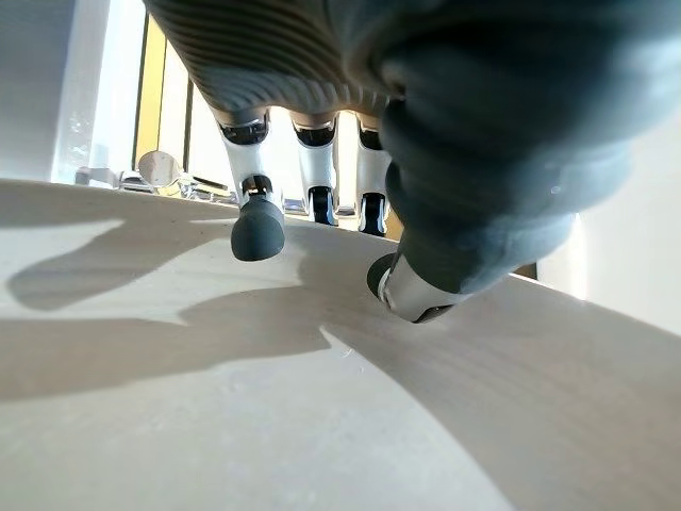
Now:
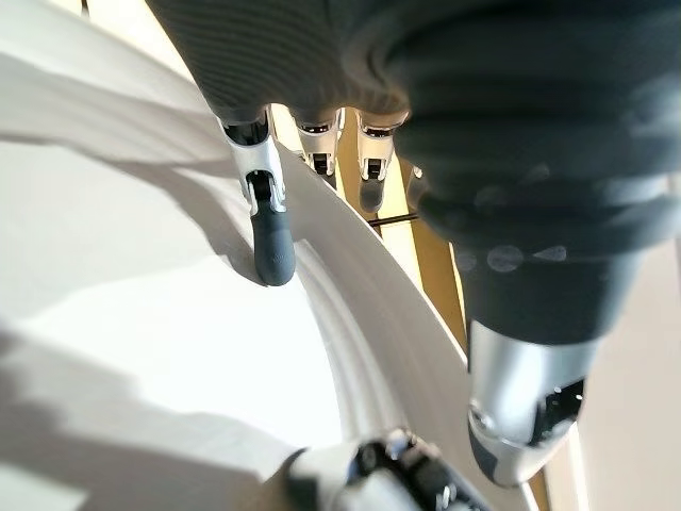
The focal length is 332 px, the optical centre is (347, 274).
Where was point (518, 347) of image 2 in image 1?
on the gripper
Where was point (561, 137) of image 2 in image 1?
on the gripper
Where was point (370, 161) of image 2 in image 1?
on the gripper
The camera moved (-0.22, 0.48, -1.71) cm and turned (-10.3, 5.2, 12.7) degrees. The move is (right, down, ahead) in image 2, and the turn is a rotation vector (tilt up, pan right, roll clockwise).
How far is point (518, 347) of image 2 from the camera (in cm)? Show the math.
Same point in image 1: it moves with the camera, so can't triangulate
Depth ≈ 7.0 cm
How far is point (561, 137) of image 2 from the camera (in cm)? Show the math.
Same point in image 1: it moves with the camera, so can't triangulate
Depth ≈ 5.0 cm
